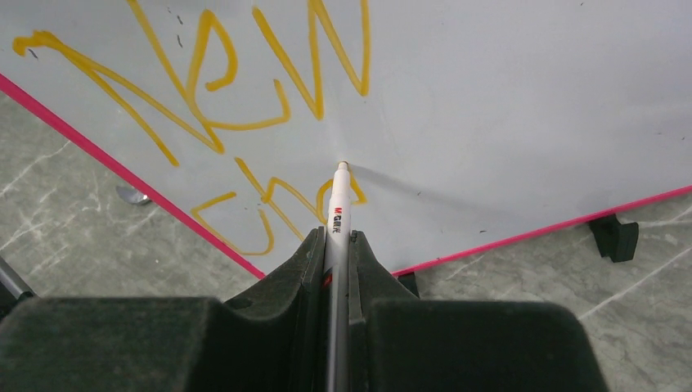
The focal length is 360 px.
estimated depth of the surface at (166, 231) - 0.356 metres
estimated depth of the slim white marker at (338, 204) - 0.152 metres
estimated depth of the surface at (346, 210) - 0.149 metres
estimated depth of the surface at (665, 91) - 0.174 metres
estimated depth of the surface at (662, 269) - 0.252 metres
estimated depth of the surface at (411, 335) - 0.032 metres
